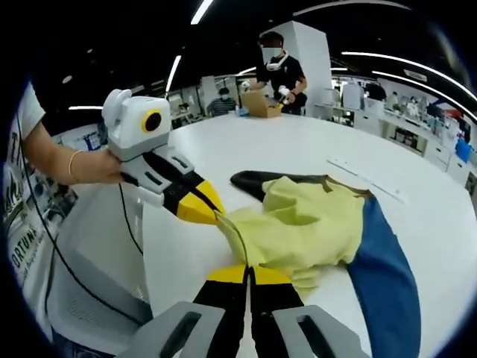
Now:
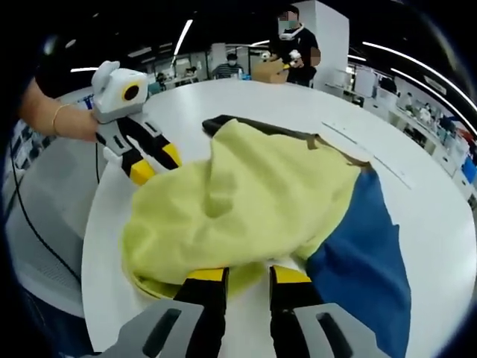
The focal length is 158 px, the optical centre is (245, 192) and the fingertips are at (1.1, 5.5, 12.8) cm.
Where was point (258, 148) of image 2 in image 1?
[294, 199]
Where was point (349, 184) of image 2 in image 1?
[359, 213]
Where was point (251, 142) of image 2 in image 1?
[288, 196]
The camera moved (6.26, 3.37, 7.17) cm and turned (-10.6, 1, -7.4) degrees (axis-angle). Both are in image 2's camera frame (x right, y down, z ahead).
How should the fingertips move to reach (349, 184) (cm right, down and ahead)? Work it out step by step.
Same point in image 1: (359, 213)
Lens distortion: too large to triangulate
Estimated depth: about 18.2 cm
Right of the camera: about 14.0 cm
Down from the camera: about -1.0 cm
From the fingertips = (right, down, depth) - fingertips = (14.0, -1.0, 18.2) - (1.1, 5.5, 12.8) = (12.9, -6.5, 5.4) cm
Between the fingers? no
